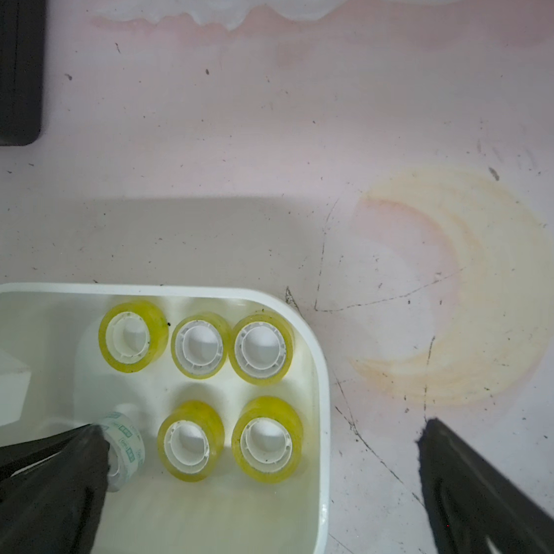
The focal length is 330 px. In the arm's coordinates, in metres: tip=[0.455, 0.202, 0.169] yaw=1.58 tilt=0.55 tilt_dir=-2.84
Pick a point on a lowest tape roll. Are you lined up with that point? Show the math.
Lowest tape roll: pixel (269, 431)
Going straight down, the gripper lands at: (295, 344)
Offset right in the picture: about -0.021 m
Offset up in the picture: about -0.064 m
Picture right, in the arm's axes = (cos(yaw), sin(yaw)) = (cos(1.58), sin(1.58)) = (-0.009, 1.000)
Picture up, in the arm's axes = (-sin(yaw), cos(yaw)) = (-1.000, -0.009)
Move = offset right * picture right + offset up * picture up = -0.021 * (-0.009, 1.000) + (-0.064) * (-1.000, -0.009) = (0.064, -0.020) m
New position = tip + move = (0.455, 0.202) + (0.064, -0.020) = (0.519, 0.182) m
Distance to move = sqrt(0.064^2 + (-0.020)^2) = 0.067 m
Lined up (within 0.02 m)? 0.067 >= 0.02, so no
